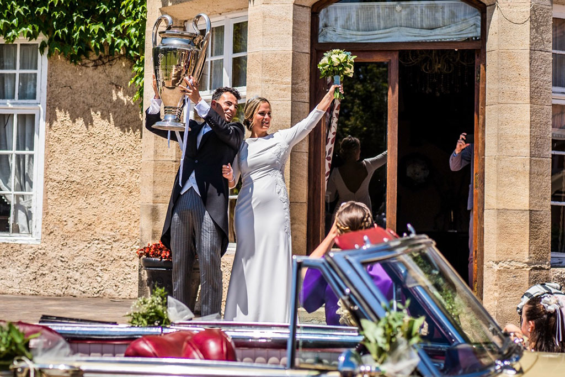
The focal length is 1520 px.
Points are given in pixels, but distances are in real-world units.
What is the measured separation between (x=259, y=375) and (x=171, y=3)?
1146 cm

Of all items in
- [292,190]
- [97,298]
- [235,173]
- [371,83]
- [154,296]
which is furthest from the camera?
[371,83]

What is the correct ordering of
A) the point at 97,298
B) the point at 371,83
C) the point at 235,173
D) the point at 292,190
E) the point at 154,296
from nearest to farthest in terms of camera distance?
the point at 154,296
the point at 235,173
the point at 292,190
the point at 97,298
the point at 371,83

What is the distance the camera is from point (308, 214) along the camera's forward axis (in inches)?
574

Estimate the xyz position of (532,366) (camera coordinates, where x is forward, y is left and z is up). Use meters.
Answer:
(5.67, -0.93, -0.66)

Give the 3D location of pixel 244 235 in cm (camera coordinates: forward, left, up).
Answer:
(1123, 28, -35)

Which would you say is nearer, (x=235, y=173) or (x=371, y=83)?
(x=235, y=173)

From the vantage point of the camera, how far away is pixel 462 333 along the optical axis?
5.89 meters

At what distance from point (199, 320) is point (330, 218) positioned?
26.2 ft

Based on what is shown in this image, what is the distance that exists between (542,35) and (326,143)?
7.84 ft

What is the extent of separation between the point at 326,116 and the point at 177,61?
3570 millimetres

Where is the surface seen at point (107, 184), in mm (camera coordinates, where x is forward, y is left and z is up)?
(18359, 2110, 50)

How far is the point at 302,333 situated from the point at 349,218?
131 centimetres

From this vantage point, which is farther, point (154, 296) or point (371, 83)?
point (371, 83)

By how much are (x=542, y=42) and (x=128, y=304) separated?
19.3 ft

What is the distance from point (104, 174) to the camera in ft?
60.4

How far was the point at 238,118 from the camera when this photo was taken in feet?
51.7

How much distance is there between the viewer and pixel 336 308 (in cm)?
798

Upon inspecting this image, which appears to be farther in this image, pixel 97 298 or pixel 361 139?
pixel 361 139

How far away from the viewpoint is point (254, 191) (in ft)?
36.8

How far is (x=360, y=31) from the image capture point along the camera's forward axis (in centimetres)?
1467

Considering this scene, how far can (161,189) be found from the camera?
16203 millimetres

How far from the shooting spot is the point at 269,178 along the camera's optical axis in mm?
11227
